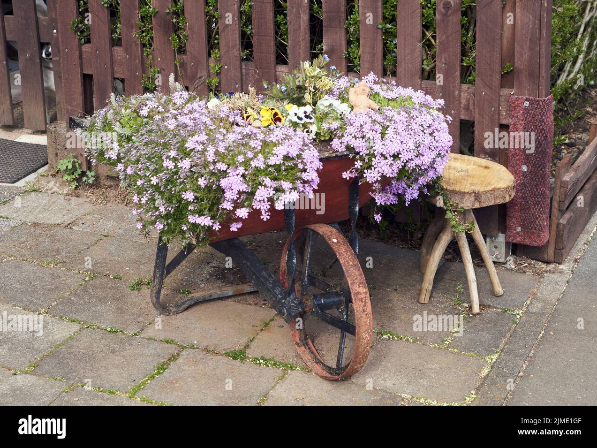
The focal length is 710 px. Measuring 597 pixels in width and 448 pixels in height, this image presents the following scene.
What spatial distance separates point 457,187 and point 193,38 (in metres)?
2.22

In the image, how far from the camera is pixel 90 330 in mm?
3748

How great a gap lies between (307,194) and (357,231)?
185cm

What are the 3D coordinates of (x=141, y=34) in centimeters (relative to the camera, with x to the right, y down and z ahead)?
(-113, -137, 511)

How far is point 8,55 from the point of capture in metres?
6.88

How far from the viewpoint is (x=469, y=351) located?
11.7 feet

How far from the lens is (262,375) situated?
3366 mm

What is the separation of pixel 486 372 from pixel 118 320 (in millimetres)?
1946

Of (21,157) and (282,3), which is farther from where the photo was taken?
(21,157)

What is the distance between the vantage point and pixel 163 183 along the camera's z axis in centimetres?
312

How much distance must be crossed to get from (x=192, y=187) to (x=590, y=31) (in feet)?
14.9

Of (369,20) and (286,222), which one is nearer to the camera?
(286,222)

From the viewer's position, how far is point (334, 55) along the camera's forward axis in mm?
4464

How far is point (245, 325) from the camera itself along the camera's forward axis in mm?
3809

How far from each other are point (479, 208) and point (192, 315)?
1.86m

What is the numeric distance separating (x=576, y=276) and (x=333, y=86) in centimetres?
198

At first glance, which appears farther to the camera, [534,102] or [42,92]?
[42,92]

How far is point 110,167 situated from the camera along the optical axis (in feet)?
17.8

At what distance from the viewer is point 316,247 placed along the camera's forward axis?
462cm

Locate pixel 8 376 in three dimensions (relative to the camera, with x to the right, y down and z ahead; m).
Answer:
(-1.37, 0.72, 3.35)

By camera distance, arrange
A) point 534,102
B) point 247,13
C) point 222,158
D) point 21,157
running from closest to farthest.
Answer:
point 222,158
point 534,102
point 247,13
point 21,157

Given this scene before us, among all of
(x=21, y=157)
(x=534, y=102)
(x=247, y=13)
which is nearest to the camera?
(x=534, y=102)

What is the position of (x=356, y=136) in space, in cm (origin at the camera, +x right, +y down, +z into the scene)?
(26, -39, 314)
